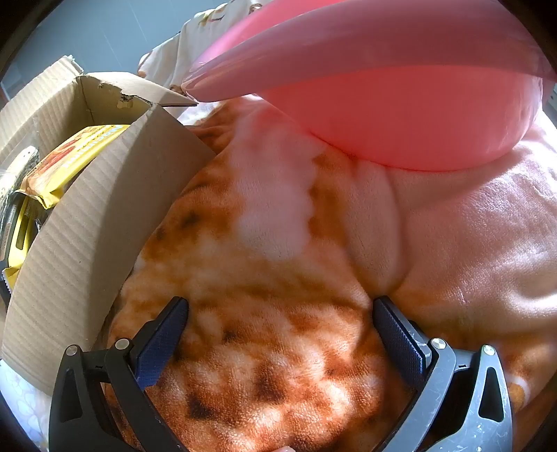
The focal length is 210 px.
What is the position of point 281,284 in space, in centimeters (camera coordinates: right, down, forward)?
(0.0, 2.3, 9.8)

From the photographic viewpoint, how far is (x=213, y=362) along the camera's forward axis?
73 millimetres

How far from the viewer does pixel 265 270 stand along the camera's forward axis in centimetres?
10.1

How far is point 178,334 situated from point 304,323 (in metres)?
0.057

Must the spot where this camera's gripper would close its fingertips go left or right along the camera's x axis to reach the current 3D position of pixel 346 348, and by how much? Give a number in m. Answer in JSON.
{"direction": "right", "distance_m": 0.028}

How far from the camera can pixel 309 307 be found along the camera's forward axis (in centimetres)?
8.9

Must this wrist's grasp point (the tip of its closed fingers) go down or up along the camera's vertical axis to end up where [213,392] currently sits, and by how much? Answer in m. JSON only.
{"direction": "down", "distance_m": 0.027}

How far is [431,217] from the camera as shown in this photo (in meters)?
0.086

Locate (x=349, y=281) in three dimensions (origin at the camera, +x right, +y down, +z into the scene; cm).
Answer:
(3.2, 2.2, 9.5)

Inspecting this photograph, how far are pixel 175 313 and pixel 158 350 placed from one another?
2.0 cm

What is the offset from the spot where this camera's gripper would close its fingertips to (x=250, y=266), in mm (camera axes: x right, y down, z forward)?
(-14, -19, -29)

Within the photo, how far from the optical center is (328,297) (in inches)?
3.59

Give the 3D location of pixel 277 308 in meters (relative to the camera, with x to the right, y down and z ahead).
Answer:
(-0.001, 0.032, 0.089)

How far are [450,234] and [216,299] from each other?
0.378 feet

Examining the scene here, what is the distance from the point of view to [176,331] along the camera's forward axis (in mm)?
80

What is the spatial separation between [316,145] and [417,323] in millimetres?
110

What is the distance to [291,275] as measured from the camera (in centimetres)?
9.9

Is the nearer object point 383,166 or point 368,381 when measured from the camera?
point 368,381

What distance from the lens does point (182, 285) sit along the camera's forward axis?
100 mm

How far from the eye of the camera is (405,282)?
0.088m

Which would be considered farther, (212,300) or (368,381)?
(212,300)

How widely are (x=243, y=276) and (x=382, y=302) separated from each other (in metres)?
0.066

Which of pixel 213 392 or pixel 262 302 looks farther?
pixel 262 302

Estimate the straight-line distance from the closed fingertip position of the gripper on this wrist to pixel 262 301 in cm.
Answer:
4.0

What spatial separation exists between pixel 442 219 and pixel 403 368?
7.0 cm
